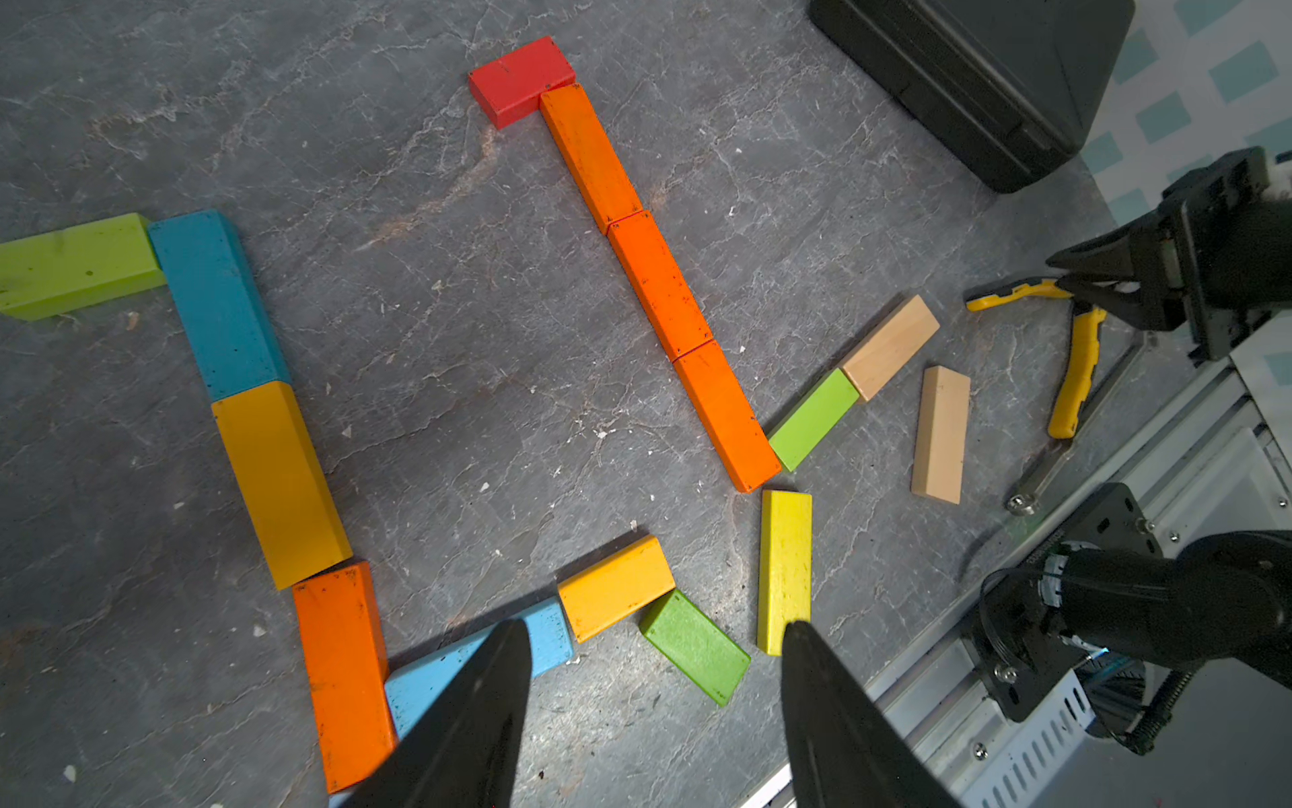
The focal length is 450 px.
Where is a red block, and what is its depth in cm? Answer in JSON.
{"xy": [509, 85], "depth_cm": 27.9}
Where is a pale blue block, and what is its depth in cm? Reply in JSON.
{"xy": [195, 242], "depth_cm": 22.3}
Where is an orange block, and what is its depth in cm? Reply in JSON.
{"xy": [343, 644], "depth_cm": 21.2}
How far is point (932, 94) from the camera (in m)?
0.35
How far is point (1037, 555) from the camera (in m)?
0.33
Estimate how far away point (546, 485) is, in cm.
26.0
